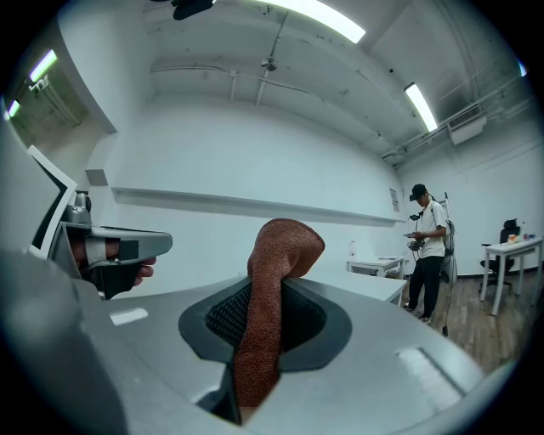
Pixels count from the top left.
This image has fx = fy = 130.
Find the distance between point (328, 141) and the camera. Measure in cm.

From the viewpoint of this photo, point (328, 141) is 184.7 centimeters away.

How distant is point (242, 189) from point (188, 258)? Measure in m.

The distance of point (188, 258) from point (242, 189) is about 0.875 meters.

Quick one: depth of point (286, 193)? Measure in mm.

The range from the camera to point (286, 193) is 1402 millimeters.

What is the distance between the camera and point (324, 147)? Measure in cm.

Point (324, 147) sits 177.2 centimeters from the camera.

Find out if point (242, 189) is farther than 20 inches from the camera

yes

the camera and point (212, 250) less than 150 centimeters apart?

yes

